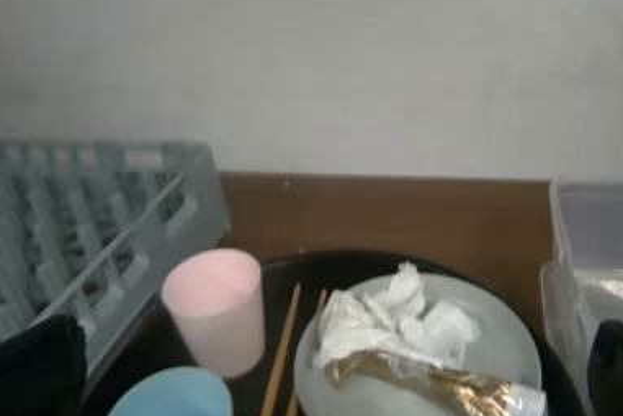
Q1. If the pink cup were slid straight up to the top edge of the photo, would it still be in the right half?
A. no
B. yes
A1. A

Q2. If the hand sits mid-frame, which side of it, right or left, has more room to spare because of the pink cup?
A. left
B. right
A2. B

